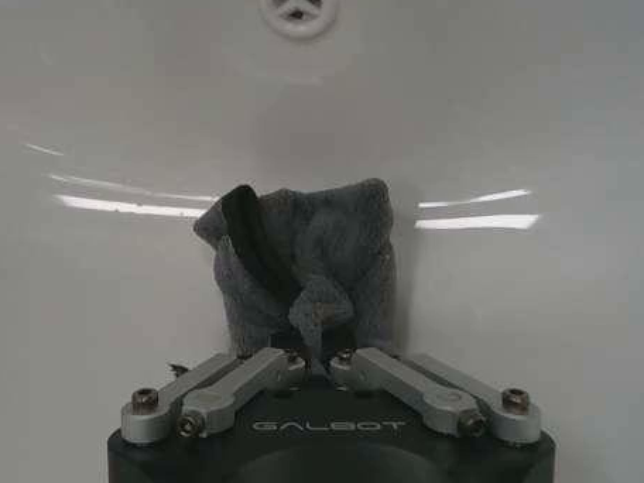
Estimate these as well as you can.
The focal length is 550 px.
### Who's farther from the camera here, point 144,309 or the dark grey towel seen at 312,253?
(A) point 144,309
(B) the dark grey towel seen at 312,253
(A)

